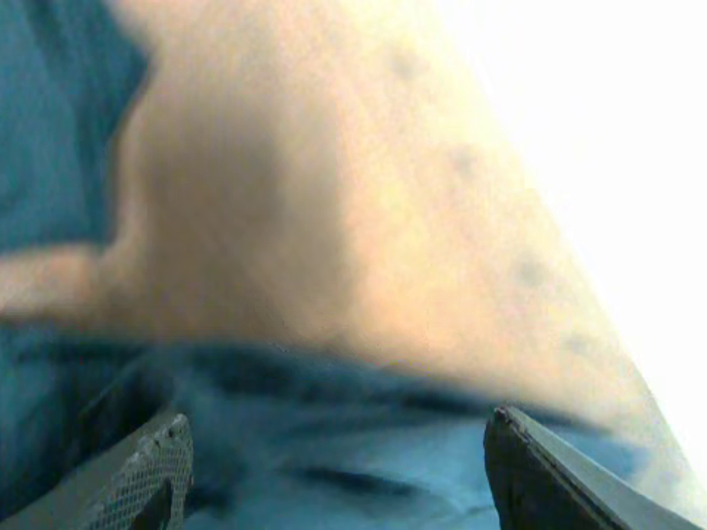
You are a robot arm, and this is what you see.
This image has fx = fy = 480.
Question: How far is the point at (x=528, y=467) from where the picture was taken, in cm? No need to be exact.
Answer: Roughly 8cm

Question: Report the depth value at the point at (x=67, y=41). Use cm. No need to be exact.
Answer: Roughly 19cm

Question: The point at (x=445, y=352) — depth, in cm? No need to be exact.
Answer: Roughly 33cm

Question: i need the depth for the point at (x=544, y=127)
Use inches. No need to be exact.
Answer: Roughly 16in

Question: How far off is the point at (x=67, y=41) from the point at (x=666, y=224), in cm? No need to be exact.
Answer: Roughly 45cm

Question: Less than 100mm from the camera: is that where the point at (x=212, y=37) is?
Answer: No

